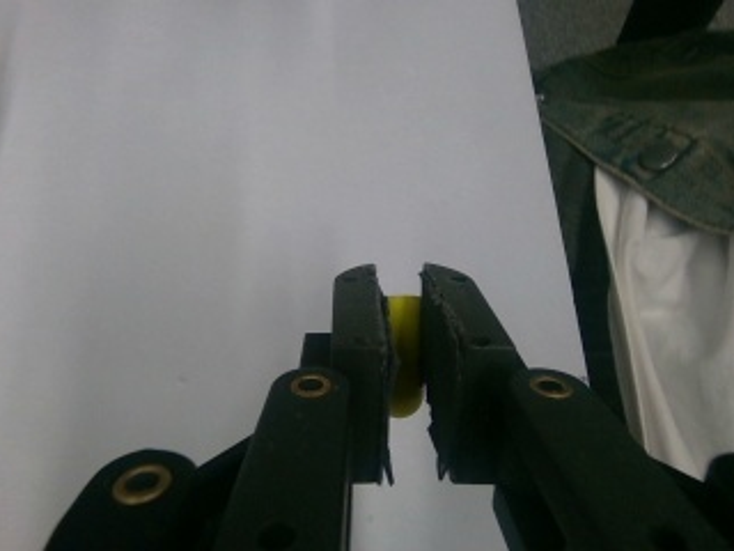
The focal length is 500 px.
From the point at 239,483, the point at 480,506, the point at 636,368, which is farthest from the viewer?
the point at 636,368

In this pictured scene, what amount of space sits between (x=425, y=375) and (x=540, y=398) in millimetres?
30

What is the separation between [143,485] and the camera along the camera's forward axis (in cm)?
5.6

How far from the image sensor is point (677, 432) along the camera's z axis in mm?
240

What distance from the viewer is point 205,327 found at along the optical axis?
164 mm

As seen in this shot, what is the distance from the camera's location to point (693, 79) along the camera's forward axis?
1.148 ft

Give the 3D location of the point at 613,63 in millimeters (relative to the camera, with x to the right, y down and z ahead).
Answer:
(205, -177, 416)

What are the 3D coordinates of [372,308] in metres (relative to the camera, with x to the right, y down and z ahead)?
(0.001, 0.006, 0.091)

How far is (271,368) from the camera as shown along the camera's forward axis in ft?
0.529

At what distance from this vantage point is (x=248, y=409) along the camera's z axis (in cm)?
15.7

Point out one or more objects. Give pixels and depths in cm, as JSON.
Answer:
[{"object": "jacket", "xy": [696, 127], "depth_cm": 28.6}]

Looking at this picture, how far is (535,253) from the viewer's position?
0.176 metres

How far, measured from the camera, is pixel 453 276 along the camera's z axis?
0.106 meters

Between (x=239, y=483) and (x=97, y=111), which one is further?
(x=97, y=111)

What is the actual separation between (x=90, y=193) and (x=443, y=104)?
0.135m

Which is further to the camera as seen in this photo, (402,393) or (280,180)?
(280,180)

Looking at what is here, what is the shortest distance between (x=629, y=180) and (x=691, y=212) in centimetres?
3.6

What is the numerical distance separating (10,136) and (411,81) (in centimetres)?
15.3
